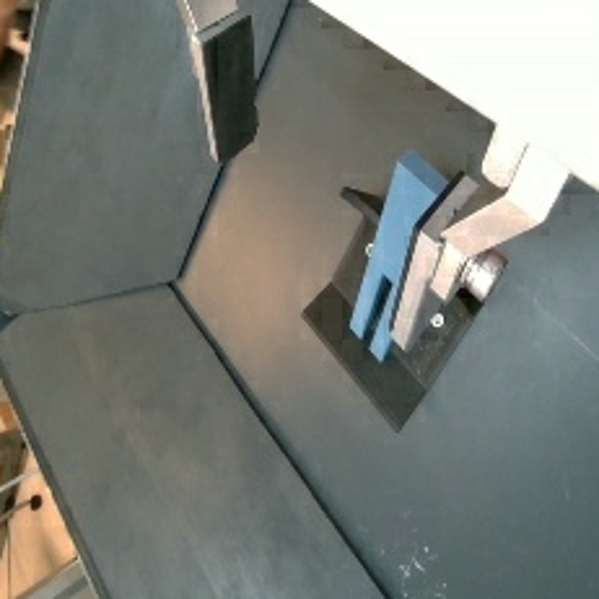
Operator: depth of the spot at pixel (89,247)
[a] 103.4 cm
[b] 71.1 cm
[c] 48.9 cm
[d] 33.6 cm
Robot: [c] 48.9 cm
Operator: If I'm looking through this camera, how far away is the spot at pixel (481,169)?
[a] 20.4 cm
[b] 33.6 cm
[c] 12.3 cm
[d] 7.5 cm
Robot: [b] 33.6 cm
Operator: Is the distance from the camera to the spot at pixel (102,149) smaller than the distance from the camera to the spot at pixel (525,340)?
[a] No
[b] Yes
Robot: [a] No
